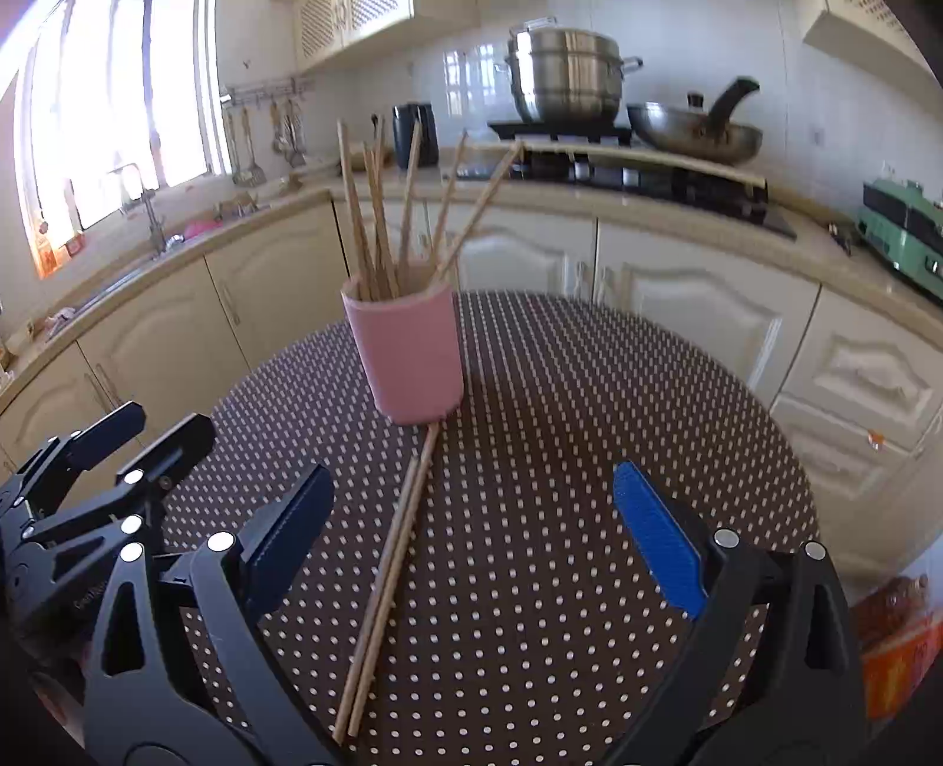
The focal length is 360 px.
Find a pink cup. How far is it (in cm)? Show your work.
Pixel: (407, 339)
Edges: (359, 353), (458, 341)
Apparent size = sqrt((458 - 359)^2 + (353 - 341)^2) = 100 px
True size: about 7.6 cm
Depth = focal length * true size / apparent size = 360 * 7.6 / 100 = 27.4 cm
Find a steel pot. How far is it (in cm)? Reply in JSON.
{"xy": [567, 75], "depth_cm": 57.3}
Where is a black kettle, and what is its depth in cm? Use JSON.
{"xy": [407, 112], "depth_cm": 93.3}
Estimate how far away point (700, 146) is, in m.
0.49
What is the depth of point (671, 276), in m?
0.52
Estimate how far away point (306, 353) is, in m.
0.39
